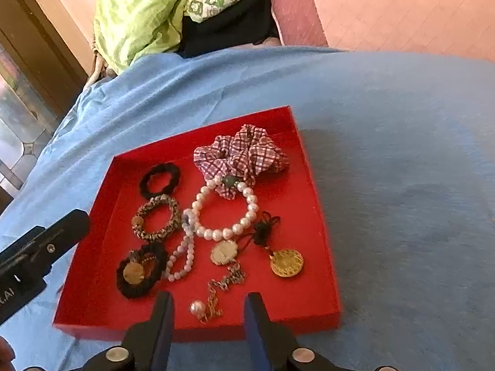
How wide is the gold round pendant where the fingers would close on it? Use cm. A rough figure will do. Number only.
Answer: 3
Work out which of the checked scrunchie and the gold round pendant is closer to the camera.
Answer: gold round pendant
Range to the blue cloth? Use cm. A rough figure will do. Number only.
Answer: 18
